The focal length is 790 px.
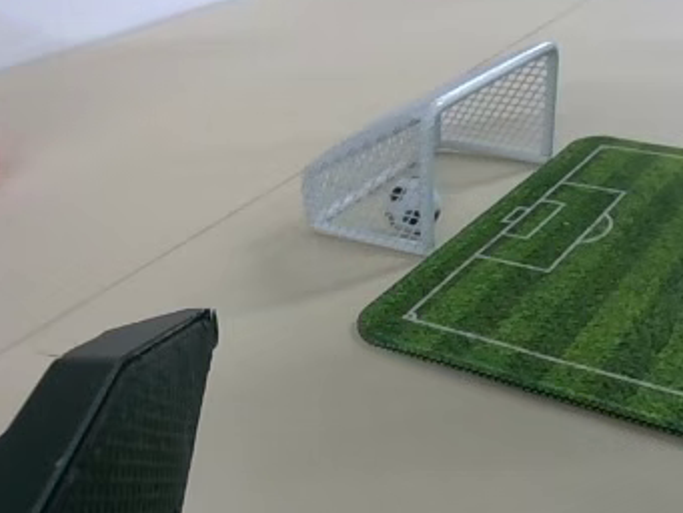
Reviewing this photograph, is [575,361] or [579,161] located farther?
[579,161]

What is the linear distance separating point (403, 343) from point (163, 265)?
124 millimetres

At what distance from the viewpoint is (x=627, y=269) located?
0.843 feet

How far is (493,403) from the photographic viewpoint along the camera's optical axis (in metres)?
0.209

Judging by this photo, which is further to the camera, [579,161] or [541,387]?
[579,161]

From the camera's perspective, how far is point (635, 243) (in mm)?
272

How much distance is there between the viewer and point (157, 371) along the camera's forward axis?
0.084 m

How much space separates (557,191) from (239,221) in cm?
13.5

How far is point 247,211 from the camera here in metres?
0.358

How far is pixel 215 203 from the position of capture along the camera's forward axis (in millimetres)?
371

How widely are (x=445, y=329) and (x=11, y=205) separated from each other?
0.851 ft

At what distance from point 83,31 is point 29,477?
0.717 m

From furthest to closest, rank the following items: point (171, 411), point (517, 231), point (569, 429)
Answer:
point (517, 231) → point (569, 429) → point (171, 411)

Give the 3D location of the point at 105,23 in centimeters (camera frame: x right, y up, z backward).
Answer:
(-20.7, 20.6, -73.3)

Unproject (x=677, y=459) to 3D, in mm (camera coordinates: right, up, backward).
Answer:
(80, -48, -179)

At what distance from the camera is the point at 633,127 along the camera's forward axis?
0.381m

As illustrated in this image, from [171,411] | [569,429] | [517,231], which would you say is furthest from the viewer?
[517,231]

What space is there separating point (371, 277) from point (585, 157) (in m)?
0.132

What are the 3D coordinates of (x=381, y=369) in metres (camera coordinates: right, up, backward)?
(0.012, -0.033, -0.232)

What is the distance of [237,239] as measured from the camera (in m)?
0.333

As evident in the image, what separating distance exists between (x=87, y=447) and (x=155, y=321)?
27 millimetres

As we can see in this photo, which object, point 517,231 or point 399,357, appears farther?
point 517,231

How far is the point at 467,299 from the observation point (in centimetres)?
25.3
